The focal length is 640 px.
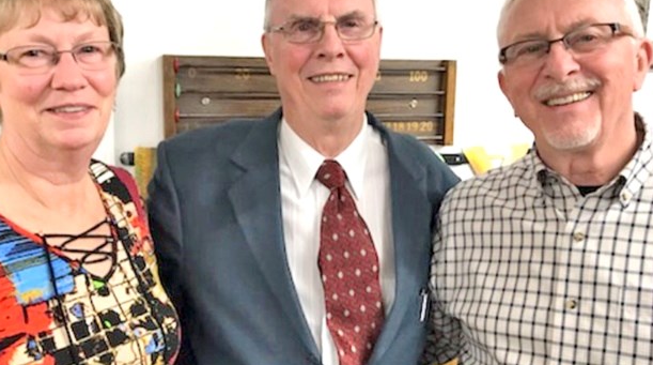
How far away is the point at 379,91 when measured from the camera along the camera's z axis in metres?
1.85

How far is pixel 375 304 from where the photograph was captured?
106 cm

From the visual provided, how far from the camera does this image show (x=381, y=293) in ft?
3.52

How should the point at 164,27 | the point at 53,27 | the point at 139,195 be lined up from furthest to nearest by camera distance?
the point at 164,27 > the point at 139,195 > the point at 53,27

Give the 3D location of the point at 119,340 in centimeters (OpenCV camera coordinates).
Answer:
(-27, 20, 83)

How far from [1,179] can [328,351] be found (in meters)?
0.55

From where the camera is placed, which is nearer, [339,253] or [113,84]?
[113,84]

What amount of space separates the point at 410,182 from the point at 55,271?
61 centimetres

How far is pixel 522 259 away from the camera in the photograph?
104cm

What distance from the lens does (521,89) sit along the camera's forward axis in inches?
40.8

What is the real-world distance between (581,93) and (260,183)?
0.53m

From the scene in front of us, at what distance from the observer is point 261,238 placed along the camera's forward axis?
3.40 feet

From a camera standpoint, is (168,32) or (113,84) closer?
(113,84)

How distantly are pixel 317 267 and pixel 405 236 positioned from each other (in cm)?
16

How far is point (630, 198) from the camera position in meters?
0.96

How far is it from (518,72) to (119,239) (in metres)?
0.67

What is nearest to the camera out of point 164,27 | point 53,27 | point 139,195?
point 53,27

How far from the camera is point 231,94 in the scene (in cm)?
171

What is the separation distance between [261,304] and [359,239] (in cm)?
19

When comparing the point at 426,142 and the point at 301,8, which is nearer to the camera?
the point at 301,8

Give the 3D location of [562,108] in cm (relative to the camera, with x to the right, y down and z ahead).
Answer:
(36, -11, 98)

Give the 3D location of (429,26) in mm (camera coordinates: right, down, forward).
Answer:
(305, -463, 1889)

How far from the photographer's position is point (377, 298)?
1065 mm
